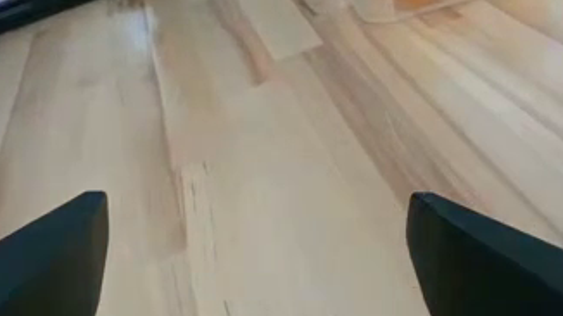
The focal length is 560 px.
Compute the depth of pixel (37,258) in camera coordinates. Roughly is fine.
around 7 cm

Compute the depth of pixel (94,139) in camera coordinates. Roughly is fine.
around 41 cm

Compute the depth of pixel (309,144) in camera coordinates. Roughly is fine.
around 35 cm

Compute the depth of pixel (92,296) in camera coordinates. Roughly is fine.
around 9 cm

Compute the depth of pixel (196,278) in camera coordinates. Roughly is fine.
around 28 cm

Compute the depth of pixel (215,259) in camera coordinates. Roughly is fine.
around 29 cm

